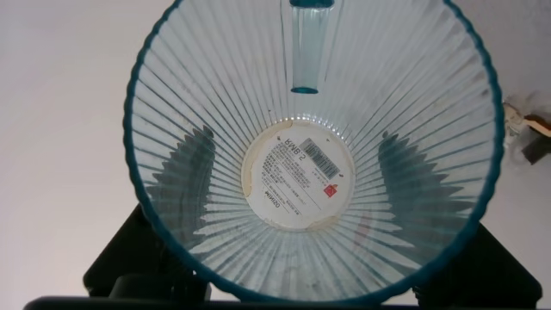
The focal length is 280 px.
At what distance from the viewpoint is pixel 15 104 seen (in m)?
0.348

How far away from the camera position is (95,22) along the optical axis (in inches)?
13.22
